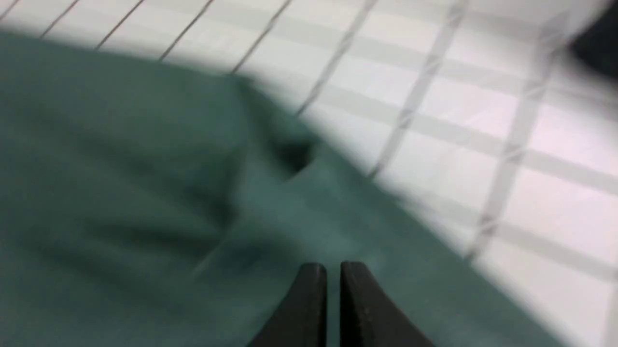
Checking point [179, 235] against point [273, 47], the one with less depth is point [179, 235].
The distance between the lens and the green cloth at [121, 193] is 20 centimetres.
The depth of point [455, 211] is 18 centimetres.
Point [212, 193] is at a depth of 20 centimetres.
